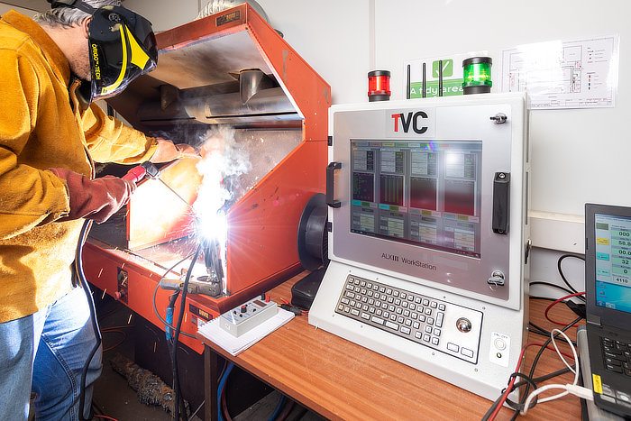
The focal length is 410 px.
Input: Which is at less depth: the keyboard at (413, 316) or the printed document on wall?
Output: The keyboard, by the look of it.
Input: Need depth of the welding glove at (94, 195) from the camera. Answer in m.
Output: Somewhere near 1.16 m.
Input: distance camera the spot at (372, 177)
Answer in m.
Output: The spot at (372, 177) sits about 1.21 m away.
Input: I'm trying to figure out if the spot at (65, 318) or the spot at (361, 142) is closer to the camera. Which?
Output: The nearer one is the spot at (361, 142).
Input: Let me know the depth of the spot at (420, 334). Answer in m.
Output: The spot at (420, 334) sits about 1.07 m away.
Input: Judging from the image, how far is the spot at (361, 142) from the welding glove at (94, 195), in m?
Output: Approximately 0.77 m.
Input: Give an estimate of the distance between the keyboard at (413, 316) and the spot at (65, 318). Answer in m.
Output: Around 1.15 m, point to point.
